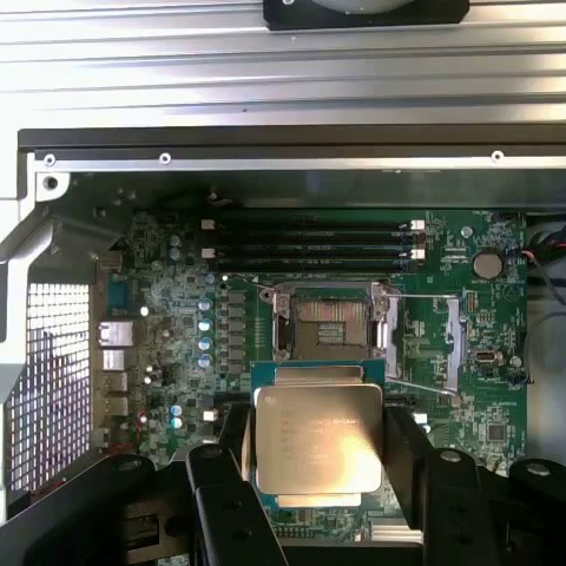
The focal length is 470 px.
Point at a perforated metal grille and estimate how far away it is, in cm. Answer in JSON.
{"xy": [50, 400], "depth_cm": 24.7}
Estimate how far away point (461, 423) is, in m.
0.336
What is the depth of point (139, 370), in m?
0.343
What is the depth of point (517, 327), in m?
0.334
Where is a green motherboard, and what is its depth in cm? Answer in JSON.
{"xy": [202, 274], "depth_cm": 34.4}
